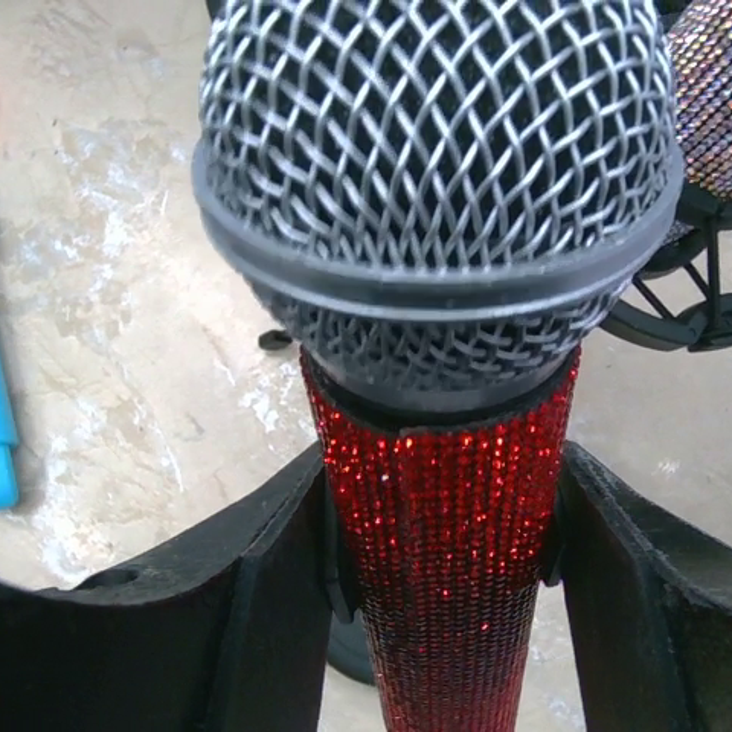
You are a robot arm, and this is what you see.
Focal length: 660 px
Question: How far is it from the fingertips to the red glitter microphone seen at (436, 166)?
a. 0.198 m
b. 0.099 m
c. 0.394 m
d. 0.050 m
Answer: b. 0.099 m

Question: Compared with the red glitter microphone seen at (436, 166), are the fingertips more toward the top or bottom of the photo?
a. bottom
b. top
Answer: a. bottom

